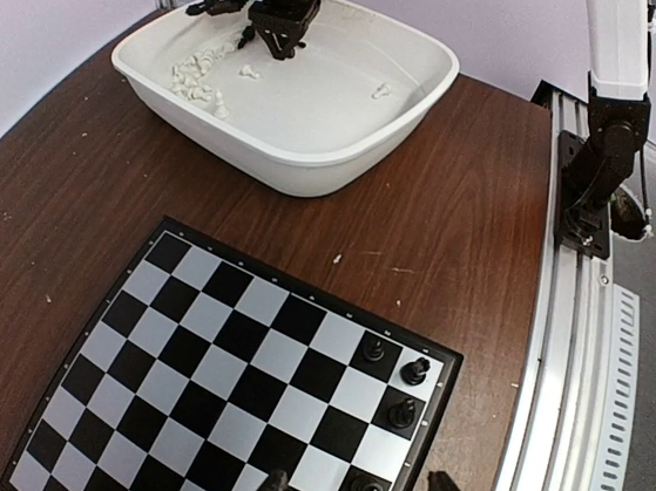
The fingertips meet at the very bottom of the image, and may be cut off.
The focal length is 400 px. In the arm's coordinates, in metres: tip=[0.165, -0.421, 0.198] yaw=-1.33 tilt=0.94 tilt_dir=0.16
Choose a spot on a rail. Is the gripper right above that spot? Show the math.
Rail: at (580, 380)
Going straight down, the gripper lands at: (332, 488)
Error right in the picture ≈ 0.216 m
Error up in the picture ≈ 0.079 m
Picture right, in the arm's axes = (cos(yaw), sin(yaw)) = (cos(-1.33), sin(-1.33)) = (0.238, -0.971)
Picture up, in the arm's axes = (-sin(yaw), cos(yaw)) = (0.971, 0.238)
Move = error right × picture right + error up × picture up = 0.216 × (0.238, -0.971) + 0.079 × (0.971, 0.238) = (0.128, -0.191) m
New position = tip + move = (0.165, -0.421) + (0.128, -0.191) = (0.293, -0.612) m
Length of the move = √(0.128² + (-0.191)²) = 0.230 m
Lined up (within 0.02 m)? 0.230 ≥ 0.02, so no
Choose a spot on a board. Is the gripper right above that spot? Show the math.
Board: at (204, 380)
Going straight down, the gripper lands at: (332, 488)
Error right in the picture ≈ -0.093 m
Error up in the picture ≈ 0.069 m
Picture right, in the arm's axes = (cos(yaw), sin(yaw)) = (cos(-1.33), sin(-1.33)) = (0.238, -0.971)
Picture up, in the arm's axes = (-sin(yaw), cos(yaw)) = (0.971, 0.238)
Move = error right × picture right + error up × picture up = -0.093 × (0.238, -0.971) + 0.069 × (0.971, 0.238) = (0.045, 0.107) m
New position = tip + move = (0.165, -0.421) + (0.045, 0.107) = (0.210, -0.314) m
Length of the move = √(0.045² + 0.107²) = 0.116 m
Lined up (within 0.02 m)? 0.116 ≥ 0.02, so no
